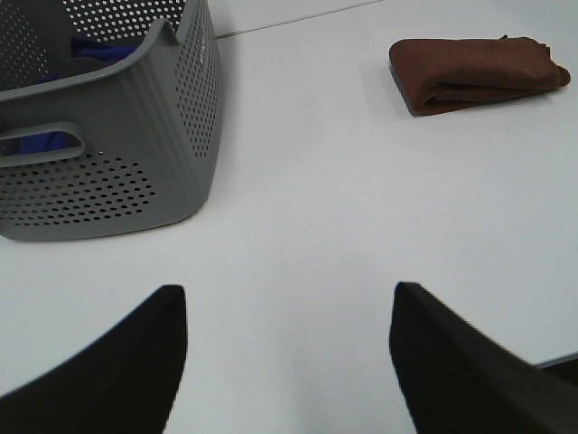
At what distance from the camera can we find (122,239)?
1.523 feet

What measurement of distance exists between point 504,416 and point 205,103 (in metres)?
0.454

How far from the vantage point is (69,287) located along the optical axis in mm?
435

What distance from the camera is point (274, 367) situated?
35.8 centimetres

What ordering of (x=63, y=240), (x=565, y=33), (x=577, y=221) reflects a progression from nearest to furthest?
(x=577, y=221) < (x=63, y=240) < (x=565, y=33)

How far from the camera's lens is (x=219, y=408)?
0.344 m

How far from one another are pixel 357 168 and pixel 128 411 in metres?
0.423

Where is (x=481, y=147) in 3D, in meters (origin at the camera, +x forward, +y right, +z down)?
(0.480, 0.208, -0.053)

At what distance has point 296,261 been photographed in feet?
1.374

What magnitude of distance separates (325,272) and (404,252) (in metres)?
0.075

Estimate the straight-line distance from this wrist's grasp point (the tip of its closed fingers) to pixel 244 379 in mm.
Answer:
262

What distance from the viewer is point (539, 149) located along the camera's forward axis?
0.468 metres

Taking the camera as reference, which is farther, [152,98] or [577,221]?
[577,221]

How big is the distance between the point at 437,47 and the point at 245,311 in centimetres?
37.5

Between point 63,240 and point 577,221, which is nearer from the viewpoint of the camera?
point 577,221

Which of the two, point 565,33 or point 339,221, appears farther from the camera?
point 565,33

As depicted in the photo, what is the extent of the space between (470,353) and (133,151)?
0.345 meters

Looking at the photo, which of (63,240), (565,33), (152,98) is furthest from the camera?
(565,33)

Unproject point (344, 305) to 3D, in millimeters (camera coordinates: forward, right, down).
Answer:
(385, 49, 93)

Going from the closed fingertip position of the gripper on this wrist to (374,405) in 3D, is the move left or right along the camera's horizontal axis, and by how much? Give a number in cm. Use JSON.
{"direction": "right", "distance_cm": 6.4}

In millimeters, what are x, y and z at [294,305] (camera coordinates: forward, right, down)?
(390, 7, 94)

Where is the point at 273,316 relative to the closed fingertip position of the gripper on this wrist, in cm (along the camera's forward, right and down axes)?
(26.6, -1.2, 7.1)

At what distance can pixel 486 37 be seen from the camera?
0.609 metres

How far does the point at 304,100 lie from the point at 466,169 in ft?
0.712

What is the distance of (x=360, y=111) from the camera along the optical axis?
0.545m

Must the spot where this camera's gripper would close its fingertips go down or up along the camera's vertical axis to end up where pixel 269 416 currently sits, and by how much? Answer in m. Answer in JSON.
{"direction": "down", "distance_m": 0.132}

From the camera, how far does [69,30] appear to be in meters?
0.654
